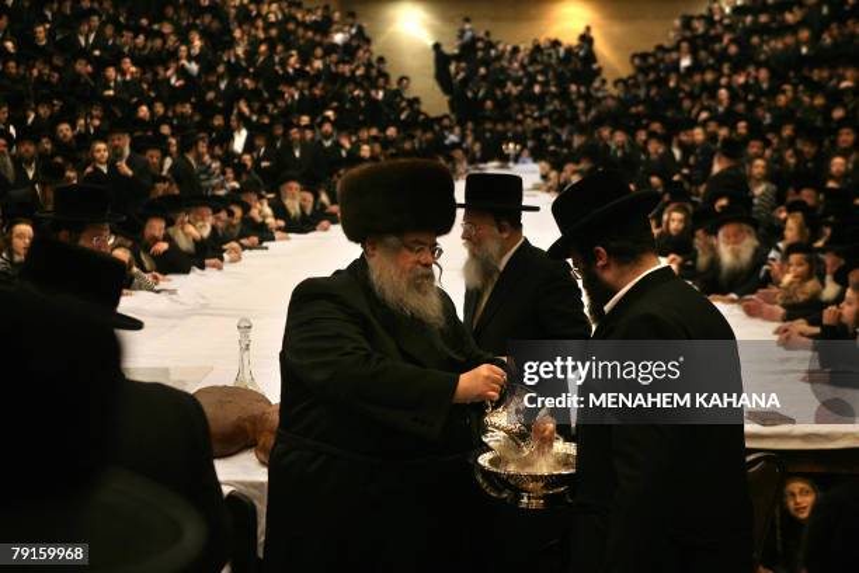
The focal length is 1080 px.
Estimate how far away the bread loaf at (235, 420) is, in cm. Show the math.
Edges: (201, 408), (279, 408)
True size ≈ 29.4 cm
Size in pixels = 279 - 201 = 78 px
Depth = focal length · true size / size in pixels = 1080 · 29.4 / 78 = 407.1 cm
